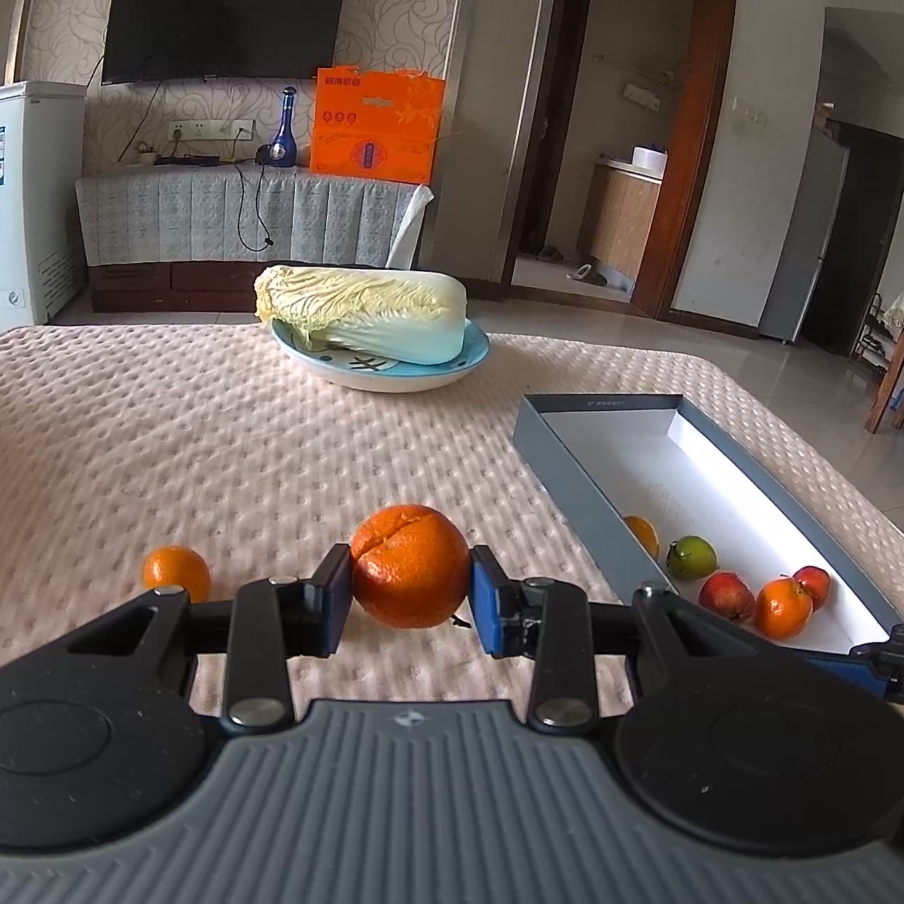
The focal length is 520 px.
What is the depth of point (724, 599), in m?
0.24
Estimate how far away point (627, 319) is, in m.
2.52
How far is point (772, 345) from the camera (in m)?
2.81
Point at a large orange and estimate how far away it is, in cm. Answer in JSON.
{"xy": [412, 567], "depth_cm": 13.2}
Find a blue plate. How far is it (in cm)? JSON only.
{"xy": [476, 352], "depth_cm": 47.2}
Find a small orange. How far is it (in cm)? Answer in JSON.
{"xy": [177, 572], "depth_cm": 21.8}
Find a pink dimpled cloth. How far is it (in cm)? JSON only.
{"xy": [135, 432], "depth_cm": 34.0}
